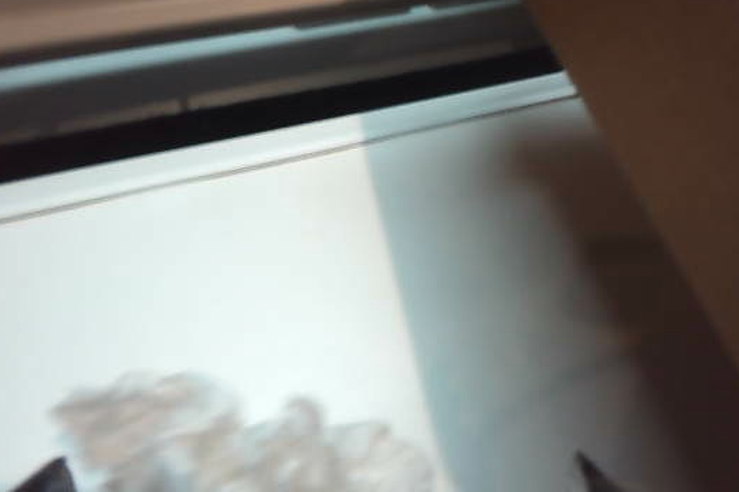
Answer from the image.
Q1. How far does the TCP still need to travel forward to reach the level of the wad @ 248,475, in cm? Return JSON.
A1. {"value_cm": 3.5}

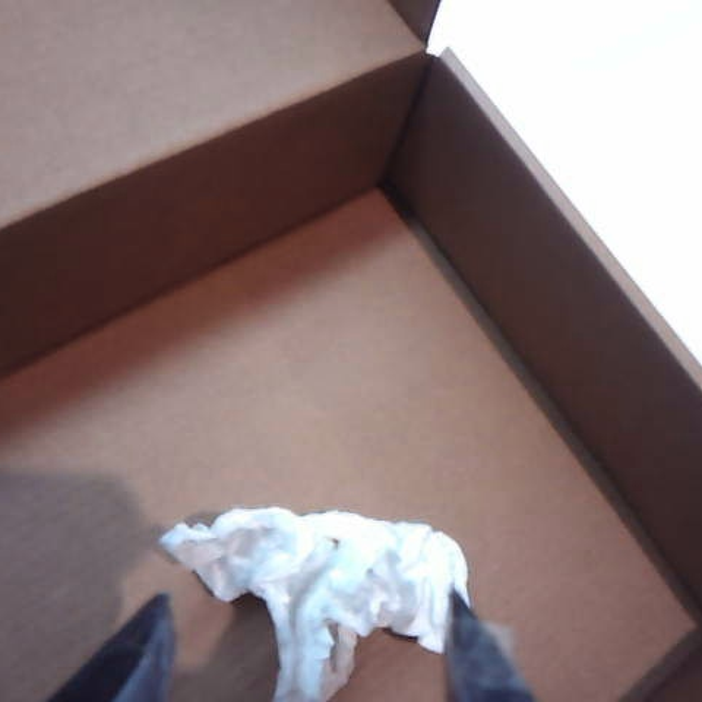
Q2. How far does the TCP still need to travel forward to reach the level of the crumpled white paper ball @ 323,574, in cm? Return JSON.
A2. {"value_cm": 4.6}

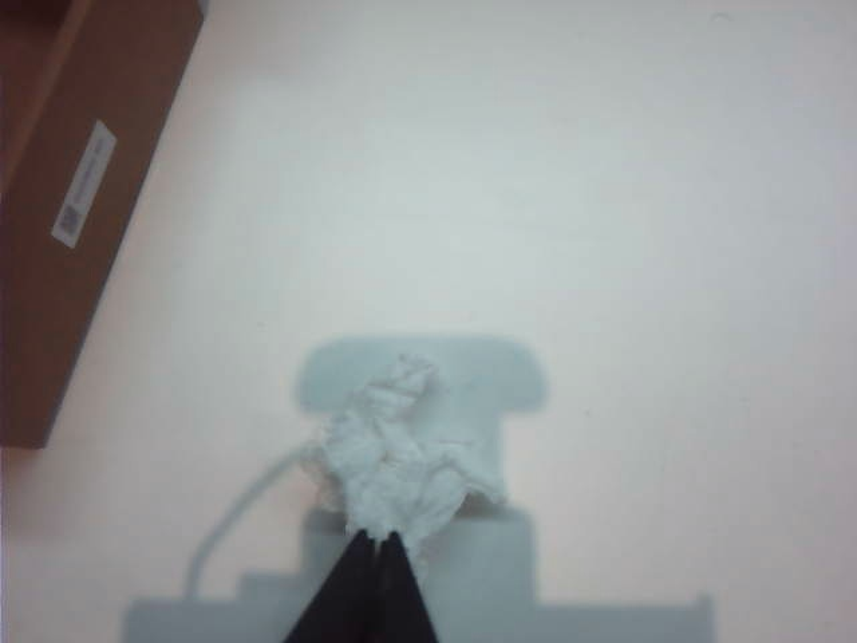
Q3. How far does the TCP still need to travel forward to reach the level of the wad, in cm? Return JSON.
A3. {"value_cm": 7.6}

